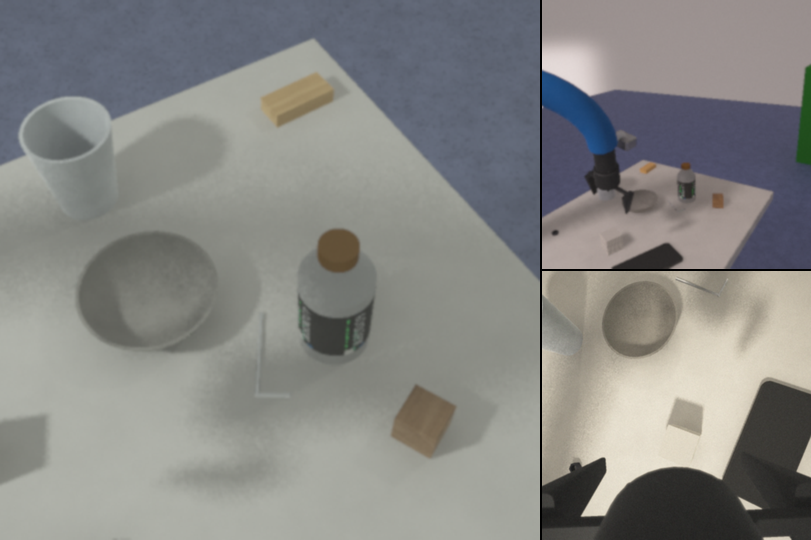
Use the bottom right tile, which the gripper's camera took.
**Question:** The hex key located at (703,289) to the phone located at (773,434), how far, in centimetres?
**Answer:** The hex key located at (703,289) and the phone located at (773,434) are 23.6 cm apart.

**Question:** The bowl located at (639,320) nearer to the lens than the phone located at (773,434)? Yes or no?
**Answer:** no

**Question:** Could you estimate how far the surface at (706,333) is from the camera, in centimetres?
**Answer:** Relative to the camera, the surface at (706,333) sits at a depth of 28.6 cm.

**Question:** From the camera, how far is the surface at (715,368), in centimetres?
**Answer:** The distance from the camera to the surface at (715,368) is 28.0 cm.

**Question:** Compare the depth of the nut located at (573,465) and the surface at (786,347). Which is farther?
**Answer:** In terms of distance to the camera, between the nut located at (573,465) and the surface at (786,347) the larger belongs to the nut located at (573,465).

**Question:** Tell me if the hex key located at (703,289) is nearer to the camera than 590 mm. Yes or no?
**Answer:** yes

